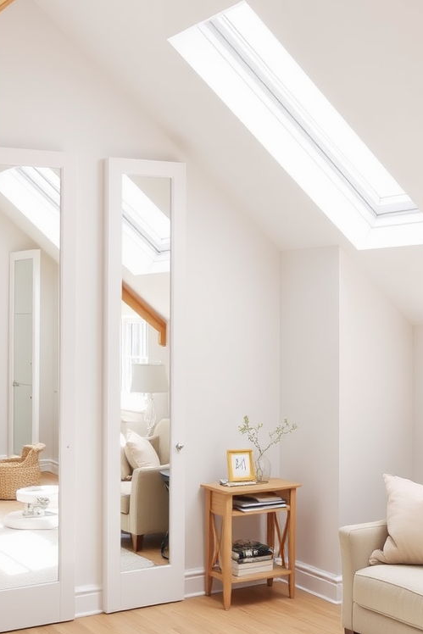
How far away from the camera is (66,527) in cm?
475

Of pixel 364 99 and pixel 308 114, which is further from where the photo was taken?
pixel 308 114

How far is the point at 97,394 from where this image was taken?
489 centimetres

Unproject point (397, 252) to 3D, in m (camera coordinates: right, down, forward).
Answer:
(0.92, -0.32, 4.67)

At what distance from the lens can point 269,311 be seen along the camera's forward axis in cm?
552

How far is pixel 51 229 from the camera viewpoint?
4706 mm

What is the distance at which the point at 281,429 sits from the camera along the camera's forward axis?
17.8 feet

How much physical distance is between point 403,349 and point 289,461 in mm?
918

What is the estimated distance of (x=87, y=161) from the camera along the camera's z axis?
4.91 meters

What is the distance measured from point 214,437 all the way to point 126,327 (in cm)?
86

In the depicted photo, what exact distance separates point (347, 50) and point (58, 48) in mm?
1815

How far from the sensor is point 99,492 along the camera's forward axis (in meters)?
4.92

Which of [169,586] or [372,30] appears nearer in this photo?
[372,30]

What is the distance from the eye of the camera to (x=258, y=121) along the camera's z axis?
15.3ft

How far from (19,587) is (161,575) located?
2.50ft

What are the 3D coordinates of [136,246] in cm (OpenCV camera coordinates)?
(-39, -37, 498)

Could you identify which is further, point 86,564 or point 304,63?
point 86,564

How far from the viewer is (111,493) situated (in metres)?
4.91

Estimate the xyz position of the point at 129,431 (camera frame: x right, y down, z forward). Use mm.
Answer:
(-420, 586, 4961)

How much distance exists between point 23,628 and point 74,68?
277 cm

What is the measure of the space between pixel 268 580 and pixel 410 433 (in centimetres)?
113
